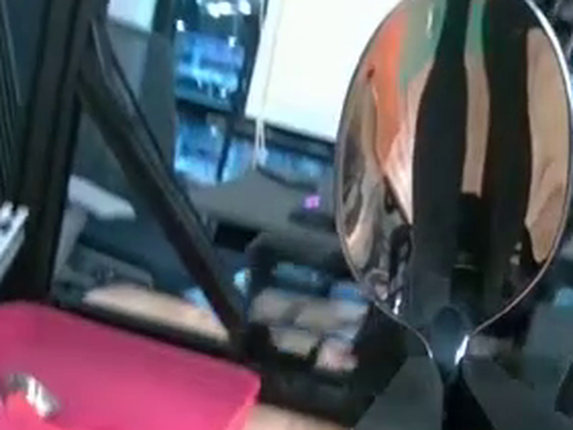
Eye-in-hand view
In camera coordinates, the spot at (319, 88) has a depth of 3.13 metres.
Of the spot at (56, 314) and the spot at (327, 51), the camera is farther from the spot at (327, 51).
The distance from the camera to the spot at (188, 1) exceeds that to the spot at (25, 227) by 2.87 metres.
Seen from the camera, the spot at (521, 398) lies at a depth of 0.08 metres.
